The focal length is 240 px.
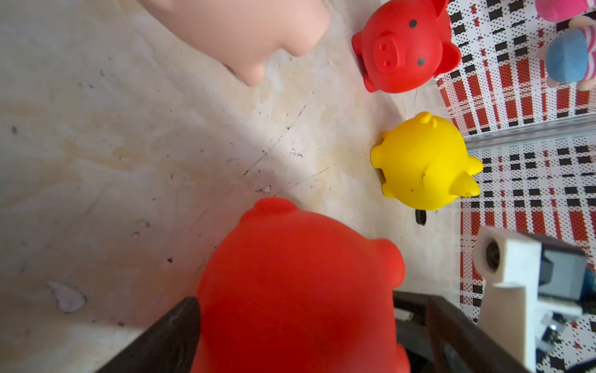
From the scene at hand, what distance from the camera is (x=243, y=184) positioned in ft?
0.581

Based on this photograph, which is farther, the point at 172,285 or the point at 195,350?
the point at 172,285

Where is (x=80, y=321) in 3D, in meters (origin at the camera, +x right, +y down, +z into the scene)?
(-0.098, 0.056, 0.116)

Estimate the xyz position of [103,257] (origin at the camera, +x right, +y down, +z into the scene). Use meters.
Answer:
(-0.094, 0.032, 0.122)

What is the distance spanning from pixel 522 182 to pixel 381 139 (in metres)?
0.604

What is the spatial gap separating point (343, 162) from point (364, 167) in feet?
0.146

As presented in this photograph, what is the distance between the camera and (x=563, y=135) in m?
0.609

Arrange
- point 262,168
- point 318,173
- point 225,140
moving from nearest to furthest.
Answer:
point 225,140 → point 262,168 → point 318,173

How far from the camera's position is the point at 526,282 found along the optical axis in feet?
0.432

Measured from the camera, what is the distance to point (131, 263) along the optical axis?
0.130 m

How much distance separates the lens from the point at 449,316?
8.0 cm

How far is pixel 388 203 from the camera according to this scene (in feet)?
1.114

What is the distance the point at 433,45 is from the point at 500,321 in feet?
0.794

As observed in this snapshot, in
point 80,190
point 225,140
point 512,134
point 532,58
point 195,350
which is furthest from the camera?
point 512,134

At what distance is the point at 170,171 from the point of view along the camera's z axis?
0.473ft

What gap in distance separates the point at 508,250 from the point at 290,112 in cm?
18.2

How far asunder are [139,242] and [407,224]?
0.361 metres

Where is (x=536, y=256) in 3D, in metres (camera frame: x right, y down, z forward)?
(0.137, 0.037, 0.130)

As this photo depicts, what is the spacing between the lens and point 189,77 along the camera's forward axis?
0.506ft

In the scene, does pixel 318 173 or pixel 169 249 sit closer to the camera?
pixel 169 249

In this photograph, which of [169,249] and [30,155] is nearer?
[30,155]

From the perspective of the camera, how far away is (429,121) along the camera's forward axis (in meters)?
0.266

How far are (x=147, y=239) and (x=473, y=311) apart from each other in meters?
0.770
